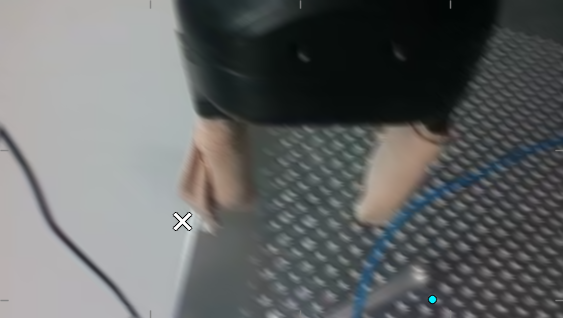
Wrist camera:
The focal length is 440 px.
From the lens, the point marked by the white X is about 351 mm away.
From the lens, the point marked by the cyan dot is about 362 mm away.
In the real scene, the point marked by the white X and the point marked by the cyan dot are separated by 214 mm, point to point.
